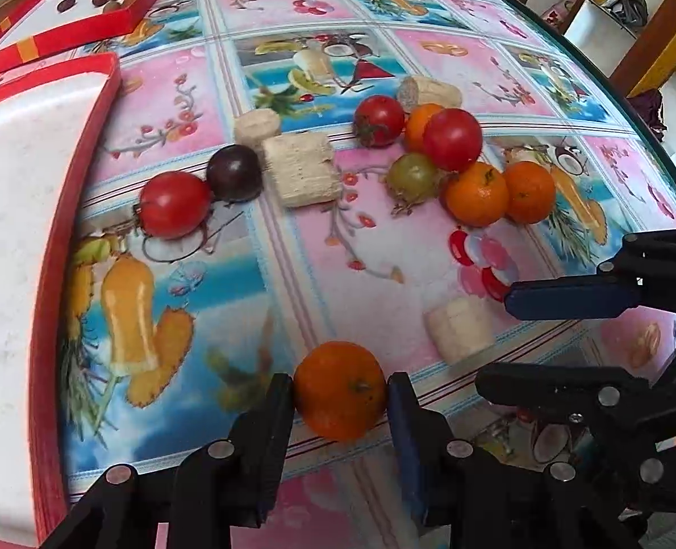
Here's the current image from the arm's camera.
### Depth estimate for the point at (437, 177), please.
7 inches

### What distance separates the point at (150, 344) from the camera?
5 inches

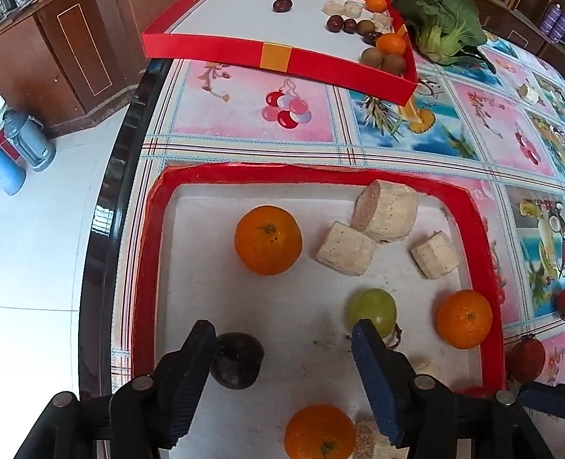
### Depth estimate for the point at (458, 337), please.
5 inches

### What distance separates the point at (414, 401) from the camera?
3 inches

